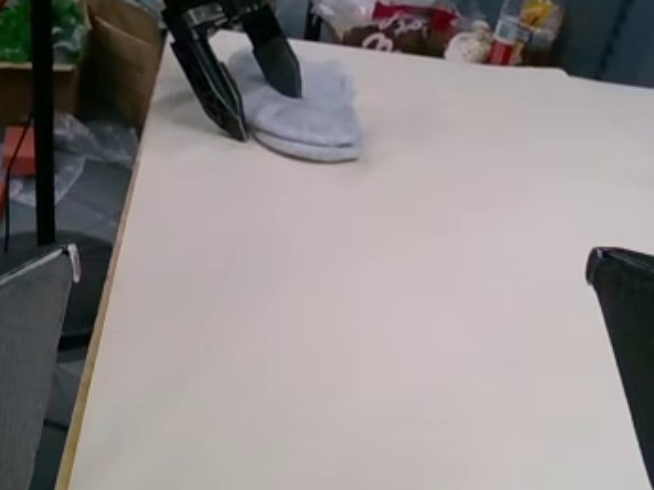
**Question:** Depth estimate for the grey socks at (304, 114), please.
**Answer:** It's about 48.1 centimetres away.

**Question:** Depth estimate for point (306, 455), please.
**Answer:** It's about 25.2 centimetres away.

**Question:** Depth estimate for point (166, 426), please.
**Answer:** It's about 25.3 centimetres away.

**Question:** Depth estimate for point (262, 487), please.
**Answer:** It's about 23.7 centimetres away.

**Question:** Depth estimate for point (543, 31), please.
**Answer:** It's about 116.6 centimetres away.

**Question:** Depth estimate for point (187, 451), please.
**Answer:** It's about 24.4 centimetres away.

